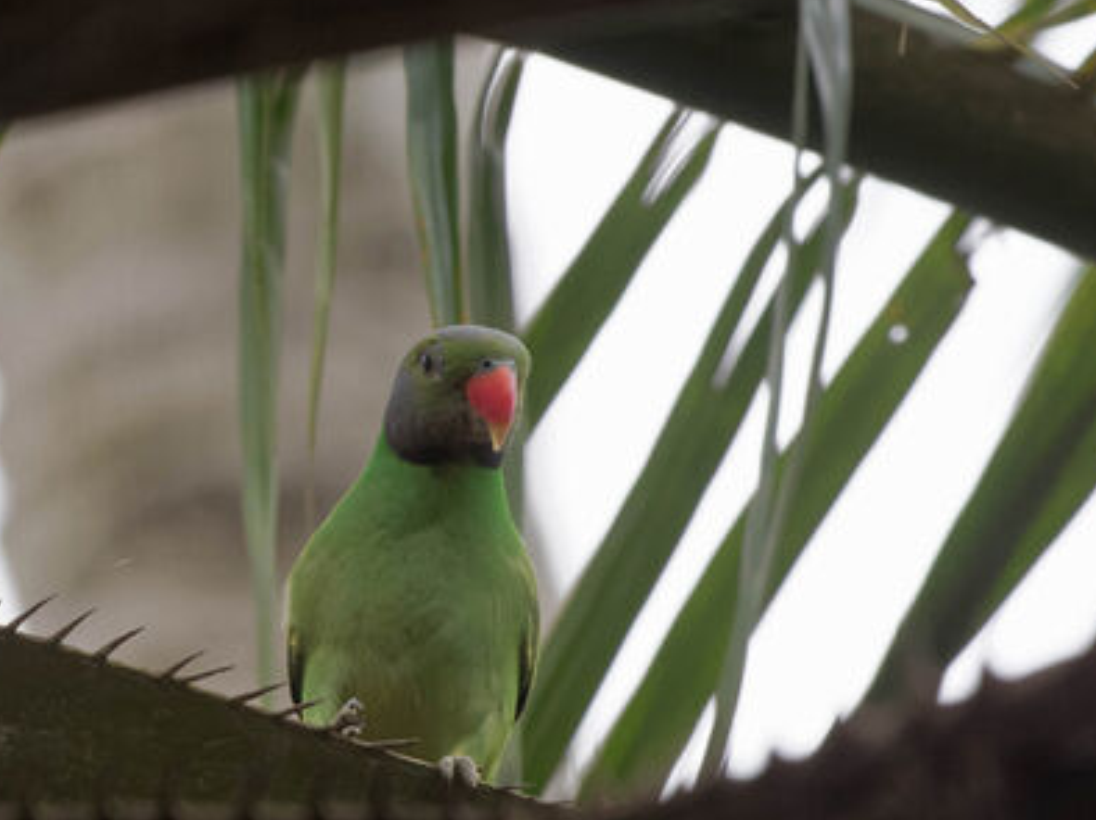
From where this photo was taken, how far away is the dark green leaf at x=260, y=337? 137.3 centimeters
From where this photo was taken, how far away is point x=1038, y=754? 79.4 centimeters
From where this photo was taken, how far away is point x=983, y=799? 79.4 centimeters
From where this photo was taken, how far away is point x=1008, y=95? 132.0 centimeters
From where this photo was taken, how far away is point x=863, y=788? 79.9 centimeters
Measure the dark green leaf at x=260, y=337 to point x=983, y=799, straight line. 60.1 centimeters
